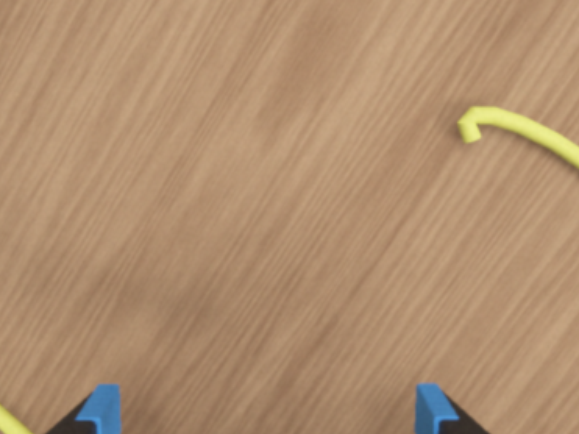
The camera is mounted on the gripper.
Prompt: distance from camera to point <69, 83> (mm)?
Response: 182mm

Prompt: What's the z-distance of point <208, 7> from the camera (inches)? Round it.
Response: 7in

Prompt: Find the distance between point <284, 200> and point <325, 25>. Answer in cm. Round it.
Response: 6cm

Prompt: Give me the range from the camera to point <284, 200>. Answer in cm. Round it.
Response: 19cm

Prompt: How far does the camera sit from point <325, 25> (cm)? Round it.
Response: 18cm

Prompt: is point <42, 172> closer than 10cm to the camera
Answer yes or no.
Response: no

